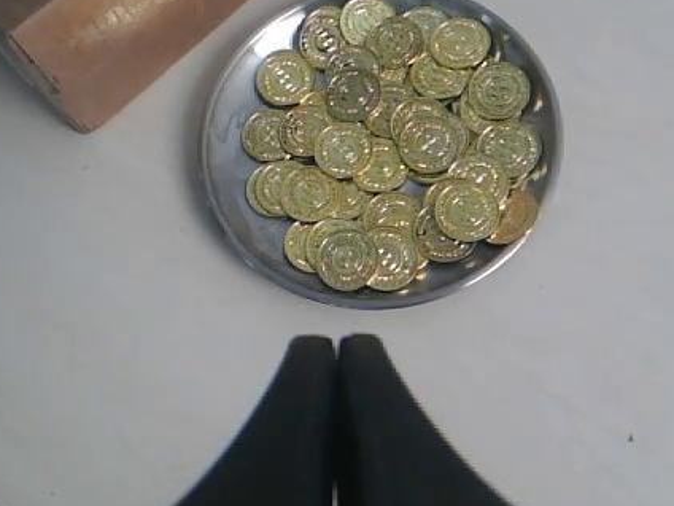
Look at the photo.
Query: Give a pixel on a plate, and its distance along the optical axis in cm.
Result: (240, 236), 43 cm
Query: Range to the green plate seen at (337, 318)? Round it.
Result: This photo doesn't show any green plate.
